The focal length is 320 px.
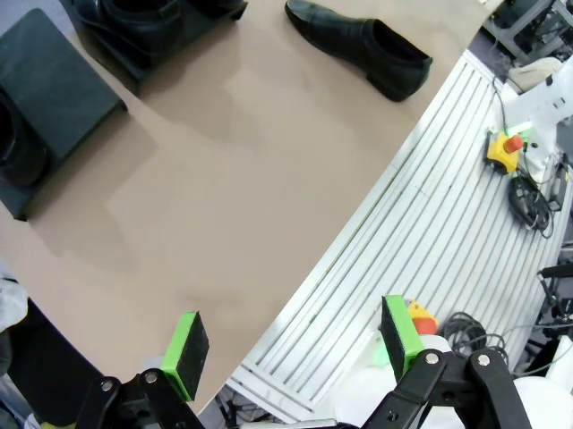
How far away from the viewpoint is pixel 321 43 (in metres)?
0.496

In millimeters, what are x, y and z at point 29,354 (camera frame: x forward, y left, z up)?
(686, 781, -405)

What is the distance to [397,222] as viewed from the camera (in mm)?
629

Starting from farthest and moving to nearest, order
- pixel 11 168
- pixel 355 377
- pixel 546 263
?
1. pixel 546 263
2. pixel 355 377
3. pixel 11 168

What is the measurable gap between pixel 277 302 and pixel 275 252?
0.219ft

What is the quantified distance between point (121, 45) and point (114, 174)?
0.594 ft

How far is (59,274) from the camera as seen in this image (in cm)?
36.6

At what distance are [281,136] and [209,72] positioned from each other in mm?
156

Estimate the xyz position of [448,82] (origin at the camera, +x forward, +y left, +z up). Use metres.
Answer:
(0.732, -0.417, 0.362)

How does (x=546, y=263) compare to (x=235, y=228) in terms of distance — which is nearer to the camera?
(x=235, y=228)

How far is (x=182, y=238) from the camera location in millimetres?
411

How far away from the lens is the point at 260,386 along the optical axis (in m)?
0.525

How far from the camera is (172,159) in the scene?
0.427 m

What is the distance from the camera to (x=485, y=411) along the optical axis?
72 mm

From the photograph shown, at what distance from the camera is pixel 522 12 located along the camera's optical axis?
65.44 inches

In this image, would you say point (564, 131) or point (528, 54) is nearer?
point (564, 131)

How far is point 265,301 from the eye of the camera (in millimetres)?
417

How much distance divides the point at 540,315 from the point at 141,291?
0.937m

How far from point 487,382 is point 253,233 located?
1.220ft

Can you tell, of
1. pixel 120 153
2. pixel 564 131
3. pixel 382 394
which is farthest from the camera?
pixel 564 131

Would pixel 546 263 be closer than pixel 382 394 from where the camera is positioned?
No

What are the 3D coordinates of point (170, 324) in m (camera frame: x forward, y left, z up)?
(0.387, 0.154, -0.136)

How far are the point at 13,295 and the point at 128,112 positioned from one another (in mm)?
752
